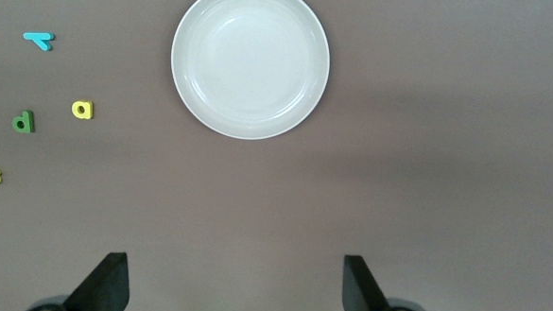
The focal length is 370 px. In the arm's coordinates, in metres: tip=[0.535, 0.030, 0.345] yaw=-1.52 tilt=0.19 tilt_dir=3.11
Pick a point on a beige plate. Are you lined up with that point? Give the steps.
Beige plate: pixel (250, 60)
Going straight down, the gripper lands at: (256, 98)
Offset right in the picture ≈ -0.007 m
Offset up in the picture ≈ 0.051 m
Picture right, in the arm's axes = (cos(yaw), sin(yaw)) = (cos(-1.52), sin(-1.52)) = (0.051, -0.999)
Picture up, in the arm's axes = (-sin(yaw), cos(yaw)) = (0.999, 0.051)
Move = offset right × picture right + offset up × picture up = -0.007 × (0.051, -0.999) + 0.051 × (0.999, 0.051) = (0.051, 0.010) m
New position = tip + move = (0.535, 0.030) + (0.051, 0.010) = (0.586, 0.040) m
Length of the move = √(0.051² + 0.010²) = 0.052 m
Lined up (within 0.02 m)? 0.052 ≥ 0.02, so no
